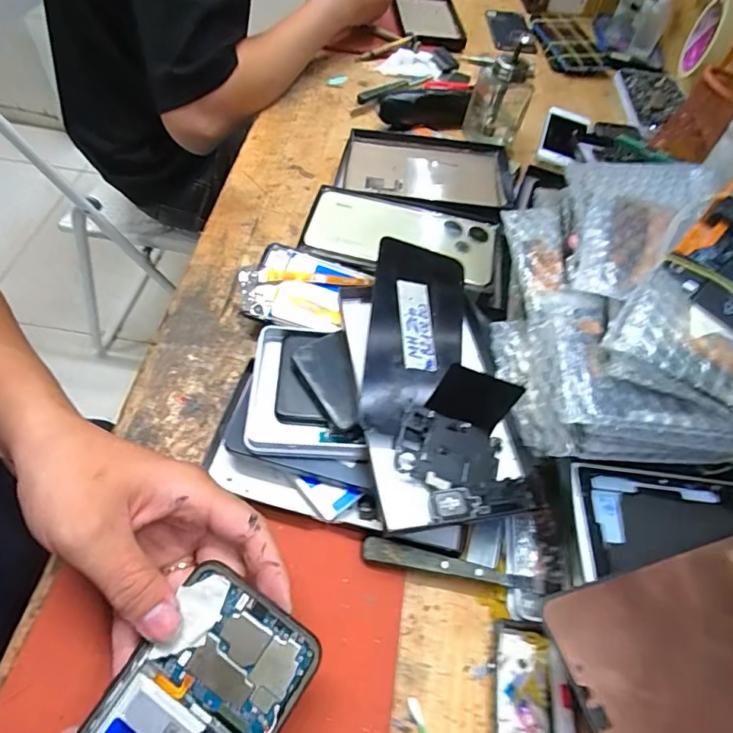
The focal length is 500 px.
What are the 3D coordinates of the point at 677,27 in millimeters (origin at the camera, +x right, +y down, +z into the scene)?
(456, -502, 702)

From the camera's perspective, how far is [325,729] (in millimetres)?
278

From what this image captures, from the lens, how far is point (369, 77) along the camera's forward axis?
64.9 centimetres

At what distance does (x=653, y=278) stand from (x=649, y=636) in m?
0.176

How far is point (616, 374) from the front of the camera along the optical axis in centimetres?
25.9

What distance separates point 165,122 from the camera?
1.734 feet

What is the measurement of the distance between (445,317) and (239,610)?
24.7 cm

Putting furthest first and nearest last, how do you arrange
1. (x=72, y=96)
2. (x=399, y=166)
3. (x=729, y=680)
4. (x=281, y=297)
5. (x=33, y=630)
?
(x=72, y=96) → (x=399, y=166) → (x=281, y=297) → (x=33, y=630) → (x=729, y=680)

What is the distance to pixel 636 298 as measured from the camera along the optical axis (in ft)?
0.876

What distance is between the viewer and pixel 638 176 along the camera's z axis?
0.321m

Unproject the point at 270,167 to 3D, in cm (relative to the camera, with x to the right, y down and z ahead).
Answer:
(-10.5, -21.9, 52.3)

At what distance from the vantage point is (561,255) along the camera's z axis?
0.331 metres

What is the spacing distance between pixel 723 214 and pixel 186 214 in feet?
2.243

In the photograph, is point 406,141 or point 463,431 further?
point 406,141

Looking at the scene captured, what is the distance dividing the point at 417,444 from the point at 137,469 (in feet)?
0.540

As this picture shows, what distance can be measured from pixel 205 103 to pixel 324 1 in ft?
0.704

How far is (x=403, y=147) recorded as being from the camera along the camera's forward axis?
0.524 metres

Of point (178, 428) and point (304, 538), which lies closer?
point (304, 538)

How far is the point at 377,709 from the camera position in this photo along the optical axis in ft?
0.938

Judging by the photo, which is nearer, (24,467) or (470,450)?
(24,467)

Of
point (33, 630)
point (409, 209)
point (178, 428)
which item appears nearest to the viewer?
point (33, 630)

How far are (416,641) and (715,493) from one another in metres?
0.196

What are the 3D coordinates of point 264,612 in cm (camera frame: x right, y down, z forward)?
(-5.1, 12.1, 25.5)
